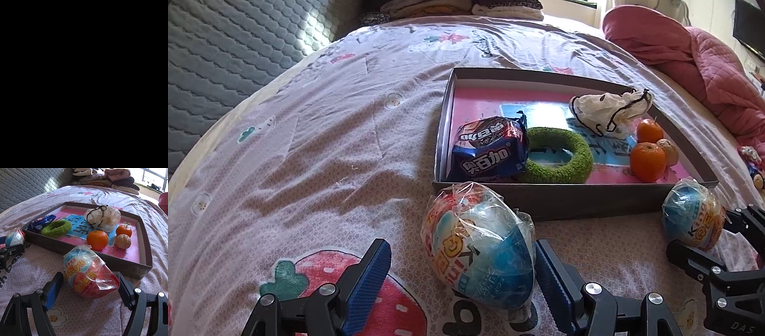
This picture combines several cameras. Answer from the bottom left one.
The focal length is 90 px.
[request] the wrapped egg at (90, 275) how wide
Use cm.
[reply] 4.5 cm.
